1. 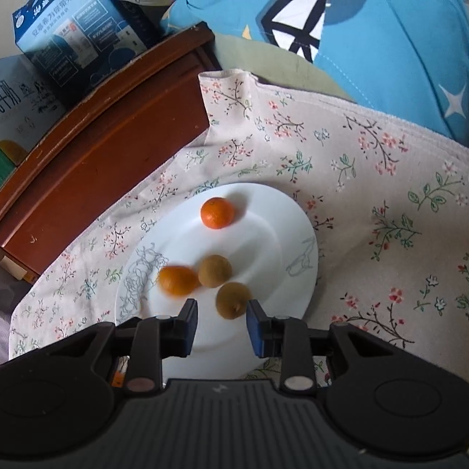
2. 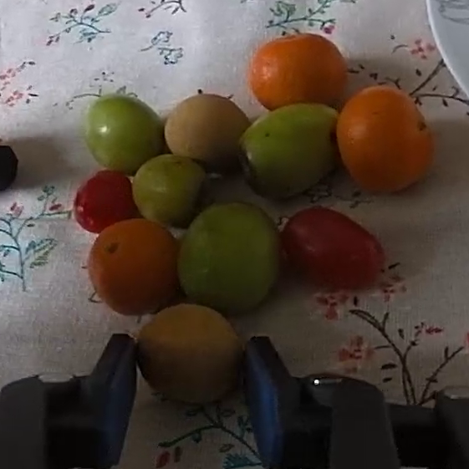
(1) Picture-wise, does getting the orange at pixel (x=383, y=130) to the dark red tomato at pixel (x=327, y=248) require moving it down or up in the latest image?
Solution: Down.
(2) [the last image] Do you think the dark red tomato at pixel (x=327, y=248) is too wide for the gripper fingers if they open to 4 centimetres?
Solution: No.
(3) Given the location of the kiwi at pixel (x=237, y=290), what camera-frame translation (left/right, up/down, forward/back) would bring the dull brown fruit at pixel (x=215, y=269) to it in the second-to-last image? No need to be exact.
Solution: Right: 2 centimetres, down: 1 centimetre, back: 3 centimetres.
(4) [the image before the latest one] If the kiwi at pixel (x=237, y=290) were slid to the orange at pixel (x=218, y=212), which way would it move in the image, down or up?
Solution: Up.
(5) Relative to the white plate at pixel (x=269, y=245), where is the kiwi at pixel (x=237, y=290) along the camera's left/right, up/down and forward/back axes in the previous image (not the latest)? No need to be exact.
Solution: Left: 3 centimetres, down: 3 centimetres, back: 4 centimetres.
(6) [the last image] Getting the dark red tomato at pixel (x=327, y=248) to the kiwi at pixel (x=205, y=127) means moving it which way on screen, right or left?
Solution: Left.
